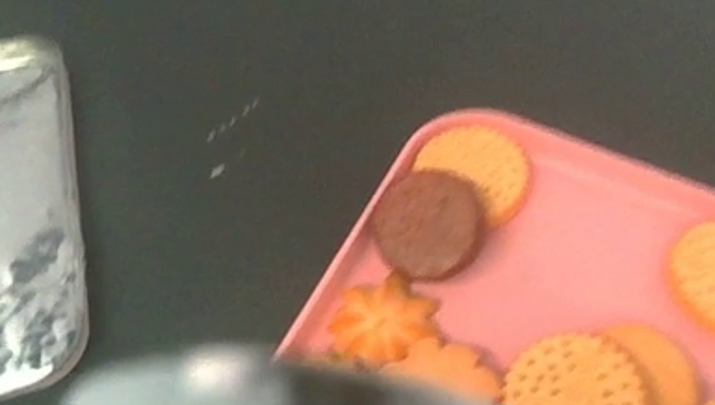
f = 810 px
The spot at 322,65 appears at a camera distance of 0.391 m.
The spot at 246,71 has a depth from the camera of 0.391 m.
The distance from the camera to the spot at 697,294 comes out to 0.301 m.
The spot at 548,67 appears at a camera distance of 0.382 m.
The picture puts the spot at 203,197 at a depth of 0.351 m.
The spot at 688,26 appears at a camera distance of 0.392 m.
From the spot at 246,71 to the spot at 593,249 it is 0.183 m.
